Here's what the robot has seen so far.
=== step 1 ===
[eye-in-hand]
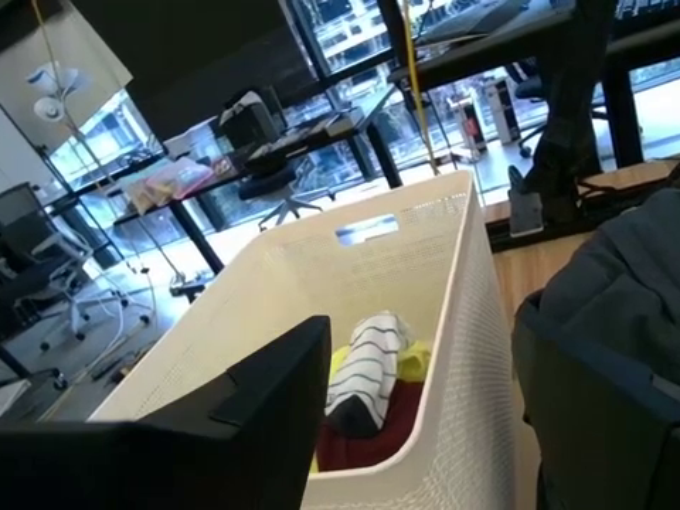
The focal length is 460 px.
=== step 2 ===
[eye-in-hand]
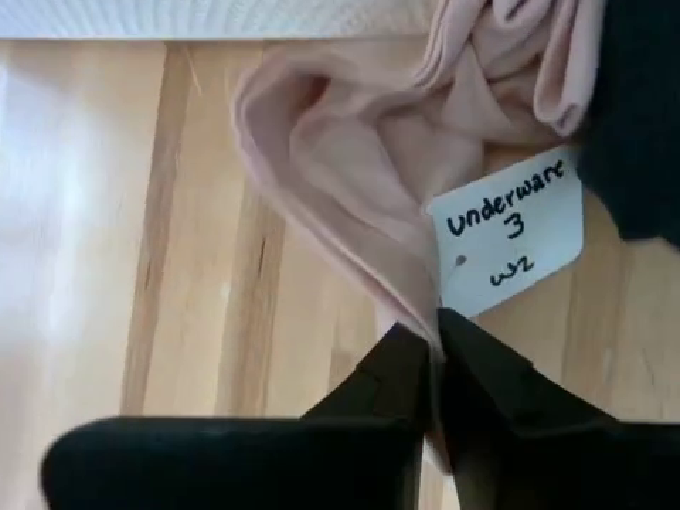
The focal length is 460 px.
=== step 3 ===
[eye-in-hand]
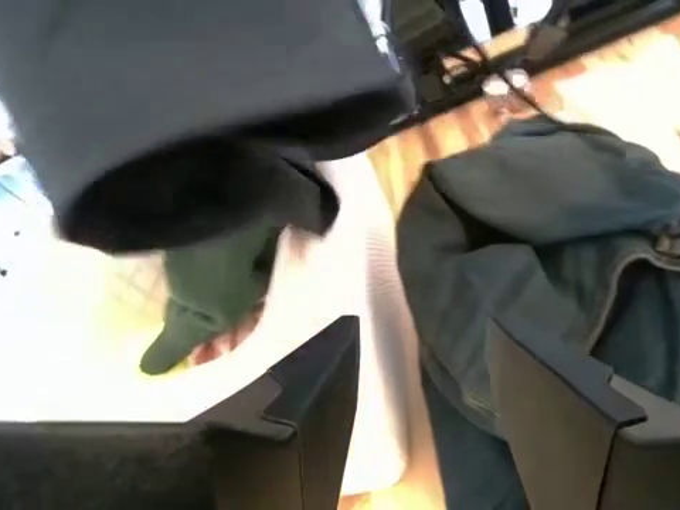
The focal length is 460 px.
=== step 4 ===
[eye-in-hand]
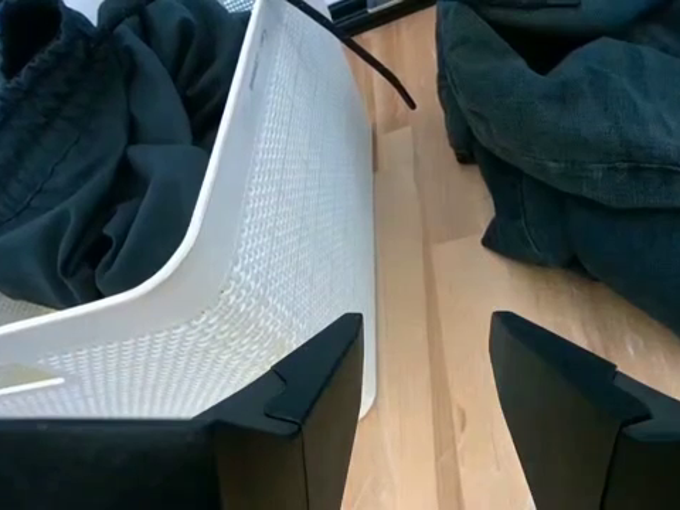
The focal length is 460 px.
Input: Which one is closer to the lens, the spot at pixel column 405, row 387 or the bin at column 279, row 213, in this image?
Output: The bin at column 279, row 213
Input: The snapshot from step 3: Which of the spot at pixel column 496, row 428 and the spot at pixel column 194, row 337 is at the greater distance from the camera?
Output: The spot at pixel column 194, row 337
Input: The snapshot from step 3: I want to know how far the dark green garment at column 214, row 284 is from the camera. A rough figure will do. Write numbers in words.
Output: Thirty-six centimetres
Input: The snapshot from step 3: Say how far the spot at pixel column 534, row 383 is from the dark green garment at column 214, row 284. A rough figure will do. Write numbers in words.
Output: Thirty-one centimetres
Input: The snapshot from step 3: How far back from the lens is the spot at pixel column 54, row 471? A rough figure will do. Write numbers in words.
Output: Four centimetres
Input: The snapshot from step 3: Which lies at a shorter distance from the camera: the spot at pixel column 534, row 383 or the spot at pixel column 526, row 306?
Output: The spot at pixel column 534, row 383
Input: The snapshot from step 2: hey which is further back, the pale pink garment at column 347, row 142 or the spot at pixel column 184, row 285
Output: The spot at pixel column 184, row 285
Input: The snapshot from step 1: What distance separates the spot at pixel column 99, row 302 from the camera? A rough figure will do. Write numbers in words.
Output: Three hundred ninety-three centimetres
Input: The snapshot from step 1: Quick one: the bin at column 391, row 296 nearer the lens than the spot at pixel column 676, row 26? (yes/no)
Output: Yes
